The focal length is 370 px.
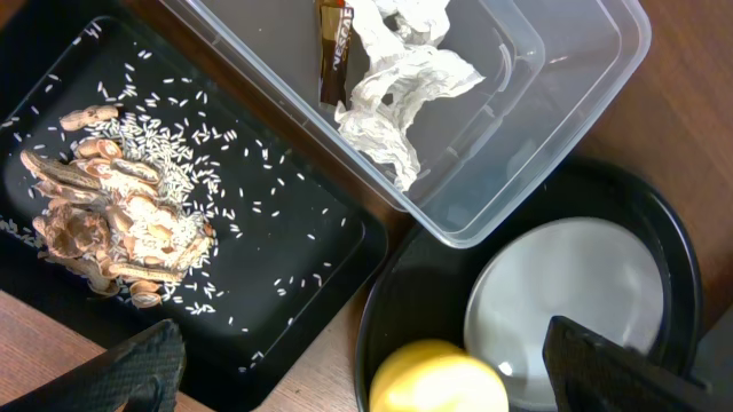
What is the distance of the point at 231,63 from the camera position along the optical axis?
27.6cm

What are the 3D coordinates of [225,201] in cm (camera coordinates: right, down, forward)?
(-11.2, -0.4, 28.9)

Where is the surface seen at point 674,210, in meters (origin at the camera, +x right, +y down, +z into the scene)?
(0.321, 0.003, 0.387)

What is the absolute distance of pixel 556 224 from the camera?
0.35 metres

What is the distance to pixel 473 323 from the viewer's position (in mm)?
340

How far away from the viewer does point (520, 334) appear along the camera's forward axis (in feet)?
1.17

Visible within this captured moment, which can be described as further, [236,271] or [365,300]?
[365,300]

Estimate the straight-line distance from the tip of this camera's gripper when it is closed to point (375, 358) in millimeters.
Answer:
258

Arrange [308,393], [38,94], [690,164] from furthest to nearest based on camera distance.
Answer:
[690,164], [308,393], [38,94]

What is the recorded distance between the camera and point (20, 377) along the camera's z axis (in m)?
0.28

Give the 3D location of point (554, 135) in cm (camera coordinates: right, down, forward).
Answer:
(11.8, -4.6, 23.4)

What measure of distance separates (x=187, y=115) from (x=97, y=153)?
0.222ft

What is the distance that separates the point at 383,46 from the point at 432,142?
9.4 centimetres

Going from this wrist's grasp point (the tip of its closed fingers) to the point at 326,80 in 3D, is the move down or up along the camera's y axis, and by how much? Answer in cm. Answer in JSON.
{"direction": "up", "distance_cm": 12.0}

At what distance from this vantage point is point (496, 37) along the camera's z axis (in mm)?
312

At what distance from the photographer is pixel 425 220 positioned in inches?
8.49

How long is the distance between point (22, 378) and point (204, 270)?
15.2cm

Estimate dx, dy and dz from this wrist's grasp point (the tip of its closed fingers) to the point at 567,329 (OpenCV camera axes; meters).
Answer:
(0.047, -0.005, -0.009)

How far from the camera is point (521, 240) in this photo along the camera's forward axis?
344 mm

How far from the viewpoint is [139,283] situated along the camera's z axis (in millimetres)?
282

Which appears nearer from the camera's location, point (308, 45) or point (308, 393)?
point (308, 45)

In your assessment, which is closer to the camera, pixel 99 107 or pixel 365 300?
pixel 99 107

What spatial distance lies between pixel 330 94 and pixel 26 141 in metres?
0.21

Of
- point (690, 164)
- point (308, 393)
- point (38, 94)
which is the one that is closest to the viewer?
point (38, 94)

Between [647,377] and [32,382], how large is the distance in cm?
38.5

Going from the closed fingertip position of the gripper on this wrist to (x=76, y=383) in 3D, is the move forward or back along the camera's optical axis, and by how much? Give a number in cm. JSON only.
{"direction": "back", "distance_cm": 3.3}

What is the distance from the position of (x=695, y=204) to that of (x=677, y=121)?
0.09 meters
